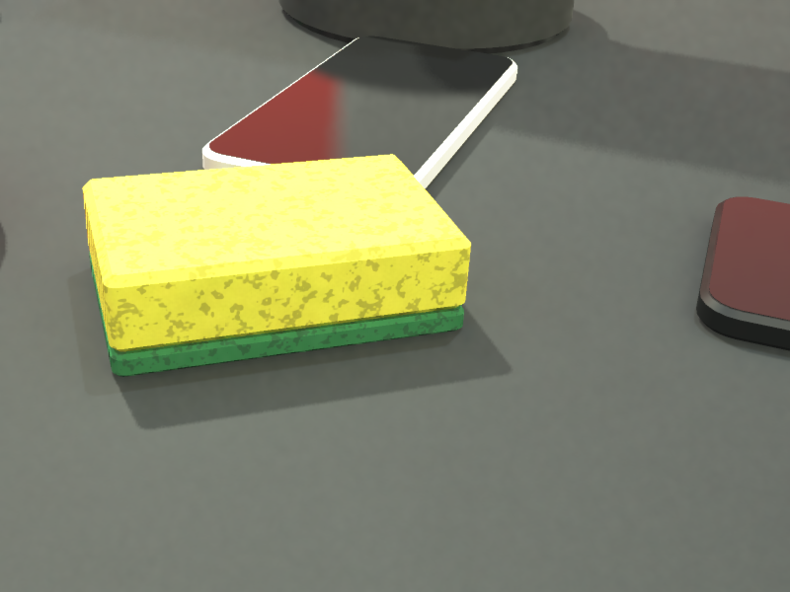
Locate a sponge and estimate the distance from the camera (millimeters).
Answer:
[270, 261], 238 millimeters

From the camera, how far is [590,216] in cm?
32.6

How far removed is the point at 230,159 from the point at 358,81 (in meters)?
0.087

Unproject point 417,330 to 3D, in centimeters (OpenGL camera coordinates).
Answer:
(0.5, -0.8, -25.9)

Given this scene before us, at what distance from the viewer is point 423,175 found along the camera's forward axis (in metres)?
0.329

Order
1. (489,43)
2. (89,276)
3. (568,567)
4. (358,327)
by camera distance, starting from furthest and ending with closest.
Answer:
(489,43) > (89,276) > (358,327) > (568,567)

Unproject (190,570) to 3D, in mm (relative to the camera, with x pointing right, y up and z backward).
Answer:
(-36, -49, -189)

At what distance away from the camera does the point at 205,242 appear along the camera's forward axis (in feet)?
0.797

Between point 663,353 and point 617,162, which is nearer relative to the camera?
point 663,353

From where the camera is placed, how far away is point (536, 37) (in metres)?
0.471

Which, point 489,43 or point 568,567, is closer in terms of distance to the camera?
point 568,567

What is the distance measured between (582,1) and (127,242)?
14.83 inches

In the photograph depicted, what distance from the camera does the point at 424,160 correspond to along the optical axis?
13.23 inches

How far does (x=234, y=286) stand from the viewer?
0.774 ft

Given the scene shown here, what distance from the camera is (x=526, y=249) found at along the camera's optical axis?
305 millimetres

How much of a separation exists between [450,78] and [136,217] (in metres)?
0.188

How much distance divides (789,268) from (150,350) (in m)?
0.168

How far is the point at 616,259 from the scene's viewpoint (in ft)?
0.993
